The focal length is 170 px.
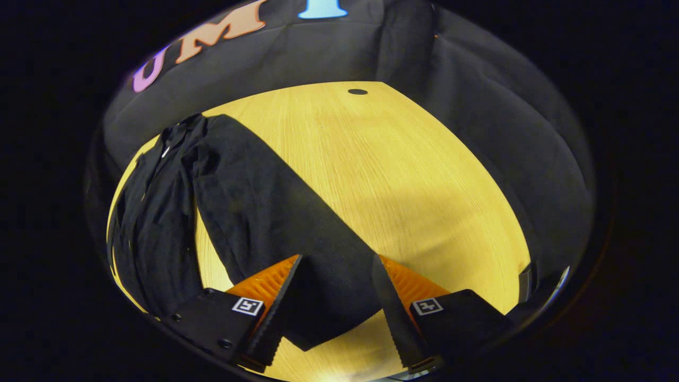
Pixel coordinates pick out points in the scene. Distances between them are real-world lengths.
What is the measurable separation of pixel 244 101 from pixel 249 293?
25.94 inches

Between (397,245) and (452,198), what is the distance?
115mm

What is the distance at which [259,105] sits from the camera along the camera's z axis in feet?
1.307

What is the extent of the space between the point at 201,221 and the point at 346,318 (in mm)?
213

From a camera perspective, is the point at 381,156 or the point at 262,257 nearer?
the point at 262,257

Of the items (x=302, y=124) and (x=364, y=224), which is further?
(x=302, y=124)

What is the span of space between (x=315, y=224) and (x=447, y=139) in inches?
12.87

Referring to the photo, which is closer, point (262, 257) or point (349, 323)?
point (349, 323)

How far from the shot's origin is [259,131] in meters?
0.295

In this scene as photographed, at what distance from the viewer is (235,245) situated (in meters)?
0.159

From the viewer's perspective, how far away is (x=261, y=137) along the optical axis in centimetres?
28.0

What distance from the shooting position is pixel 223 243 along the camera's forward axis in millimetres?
162

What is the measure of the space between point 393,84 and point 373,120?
61.2 cm

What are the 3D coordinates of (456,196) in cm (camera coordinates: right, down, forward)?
(17.0, -1.8, 20.0)

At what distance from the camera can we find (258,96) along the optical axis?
461 mm

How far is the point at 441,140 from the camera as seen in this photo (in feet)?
0.906

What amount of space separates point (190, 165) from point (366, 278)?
34.3 centimetres

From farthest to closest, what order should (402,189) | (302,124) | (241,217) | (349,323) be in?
(302,124) > (402,189) > (241,217) > (349,323)

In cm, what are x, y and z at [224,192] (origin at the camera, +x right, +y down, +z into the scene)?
(-14.5, -2.3, 19.8)

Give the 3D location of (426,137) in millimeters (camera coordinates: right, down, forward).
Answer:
(177, -154, 279)

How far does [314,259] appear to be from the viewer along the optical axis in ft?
0.515

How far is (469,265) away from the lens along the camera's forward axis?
0.148 m

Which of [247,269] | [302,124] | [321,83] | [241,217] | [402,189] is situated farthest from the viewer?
[321,83]
